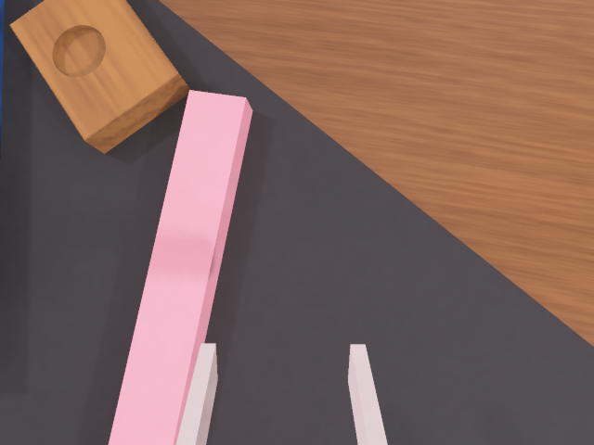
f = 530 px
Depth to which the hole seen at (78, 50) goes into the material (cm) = 0.5 cm
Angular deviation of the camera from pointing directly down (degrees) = 12°
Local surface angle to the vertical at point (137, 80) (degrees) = 90°
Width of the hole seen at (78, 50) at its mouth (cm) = 2.5 cm
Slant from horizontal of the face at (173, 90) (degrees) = 90°
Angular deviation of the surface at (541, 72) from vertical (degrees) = 90°
